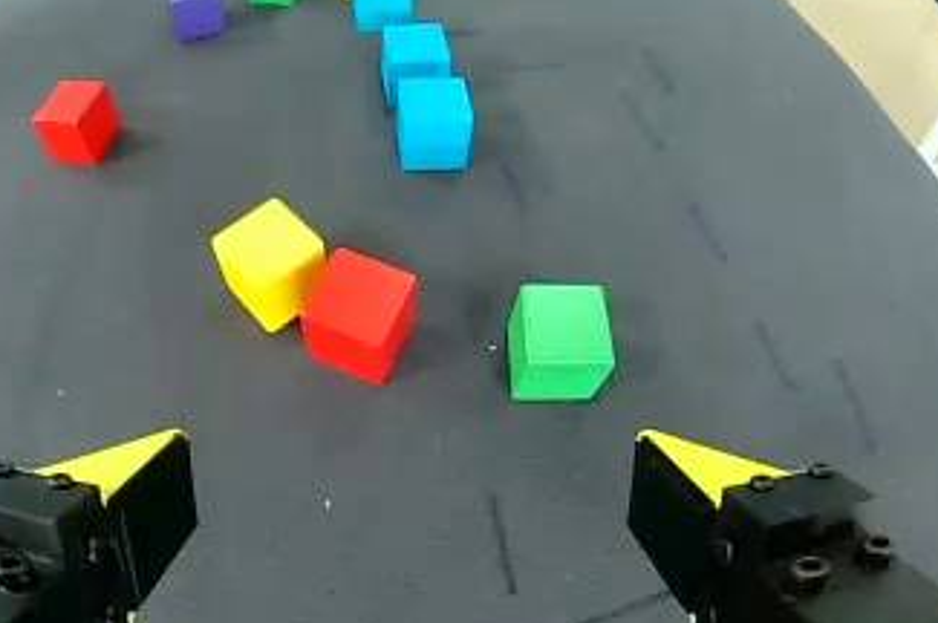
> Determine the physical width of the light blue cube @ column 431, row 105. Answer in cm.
3.1 centimeters, roughly.
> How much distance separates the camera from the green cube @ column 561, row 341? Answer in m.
0.190 meters or so.
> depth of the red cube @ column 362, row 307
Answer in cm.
The depth is 19.5 centimeters.
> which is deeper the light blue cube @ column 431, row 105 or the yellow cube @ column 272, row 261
The light blue cube, by depth.
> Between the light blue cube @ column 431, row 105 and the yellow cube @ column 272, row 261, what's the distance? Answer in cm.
It's about 10.0 centimeters.
